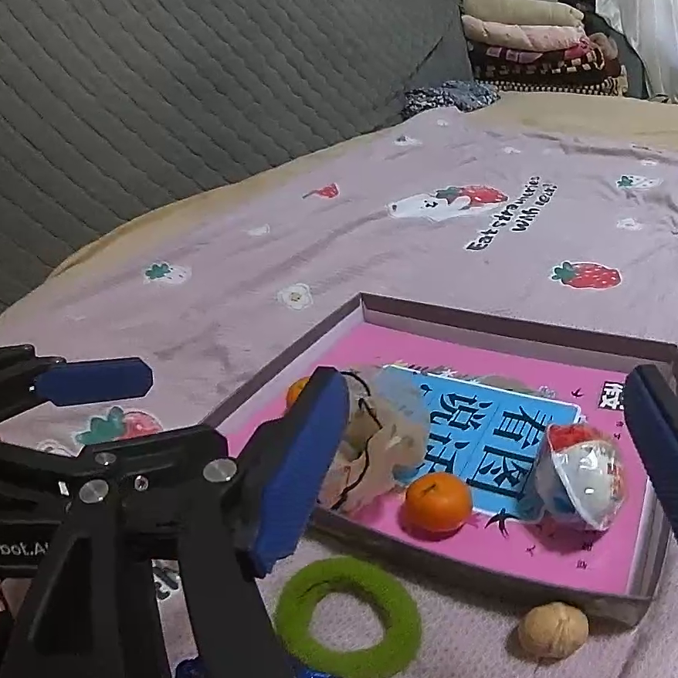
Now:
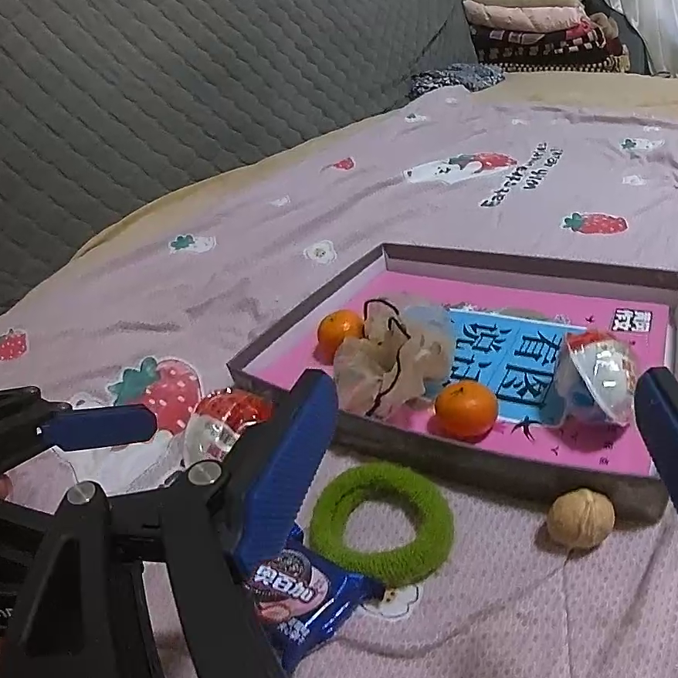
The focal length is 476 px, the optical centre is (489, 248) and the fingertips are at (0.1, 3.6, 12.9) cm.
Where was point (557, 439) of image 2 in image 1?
[533, 536]
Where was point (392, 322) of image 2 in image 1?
[362, 404]
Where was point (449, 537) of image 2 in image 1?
[417, 638]
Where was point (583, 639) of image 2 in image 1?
out of view
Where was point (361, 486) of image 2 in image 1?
[327, 581]
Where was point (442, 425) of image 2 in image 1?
[412, 521]
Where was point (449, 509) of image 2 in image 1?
[418, 610]
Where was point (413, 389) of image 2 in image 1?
[382, 484]
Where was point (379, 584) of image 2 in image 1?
out of view
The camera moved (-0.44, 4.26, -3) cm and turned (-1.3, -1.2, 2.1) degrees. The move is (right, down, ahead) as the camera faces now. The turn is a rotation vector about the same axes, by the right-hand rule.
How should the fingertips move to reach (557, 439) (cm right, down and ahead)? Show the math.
Match in image 1: (533, 536)
Lens distortion: too large to triangulate
Depth by eye: about 26.3 cm
Right of the camera: about 4.0 cm
Down from the camera: about 11.2 cm
Offset = (right, down, depth) - fingertips = (4.0, 11.2, 26.3) - (0.1, 3.6, 12.9) = (3.9, 7.6, 13.4) cm
Between the fingers? no
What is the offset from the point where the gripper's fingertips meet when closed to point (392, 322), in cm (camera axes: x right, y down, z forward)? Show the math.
Match in image 1: (362, 404)
Lens distortion: too large to triangulate
Depth by eye: about 31.0 cm
Right of the camera: about -6.5 cm
Down from the camera: about 4.9 cm
Offset = (right, down, depth) - fingertips = (-6.5, 4.9, 31.0) - (0.1, 3.6, 12.9) = (-6.6, 1.3, 18.1) cm
Between the fingers? no
